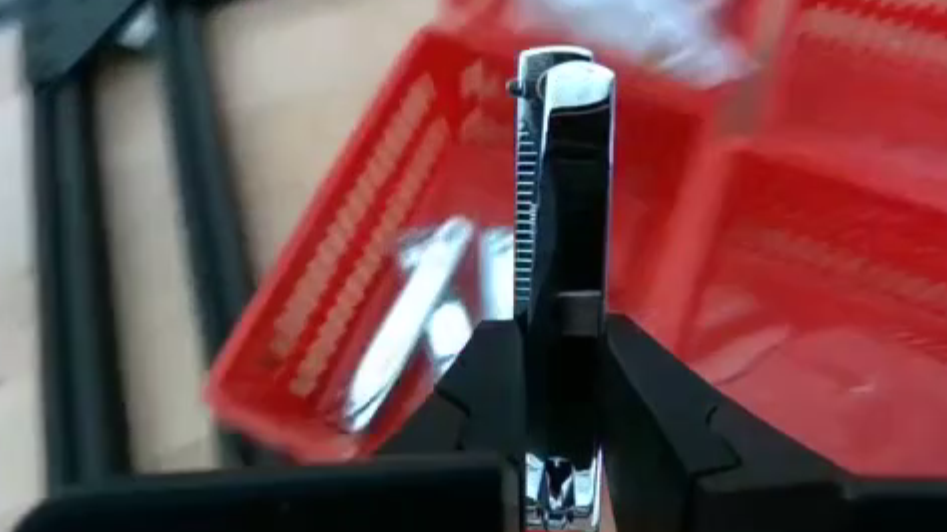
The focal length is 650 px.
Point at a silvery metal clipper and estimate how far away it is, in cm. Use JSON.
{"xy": [562, 87], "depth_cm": 8.5}
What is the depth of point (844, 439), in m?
0.22
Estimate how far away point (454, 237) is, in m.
0.24
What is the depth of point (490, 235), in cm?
24.8
